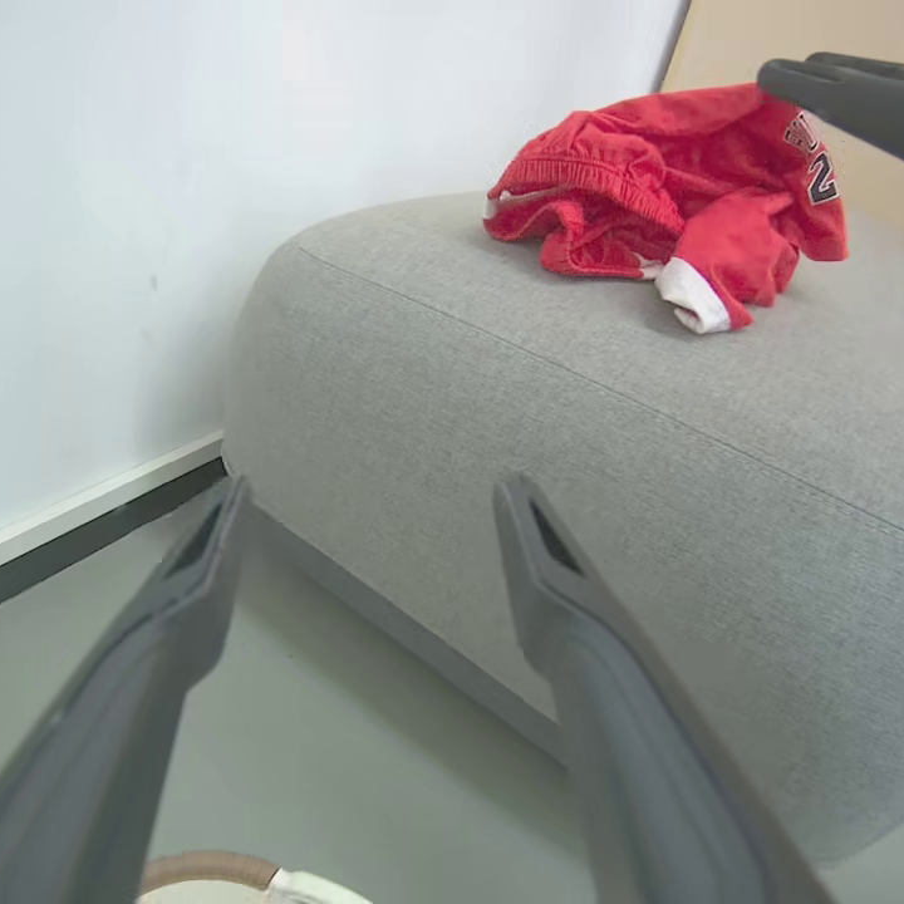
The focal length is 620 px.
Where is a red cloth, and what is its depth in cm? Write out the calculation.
Position in the image: (683, 177)
Endpoints: (489, 234), (836, 195)
Apparent size = sqrt((836 - 489)^2 + (234 - 195)^2) = 349 px
Real size ≈ 22.2 cm
Distance = focal length * real size / apparent size = 620 * 22.2 / 349 = 39.4 cm
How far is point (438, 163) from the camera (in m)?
0.767
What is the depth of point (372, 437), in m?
0.424
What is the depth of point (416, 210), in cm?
49.4
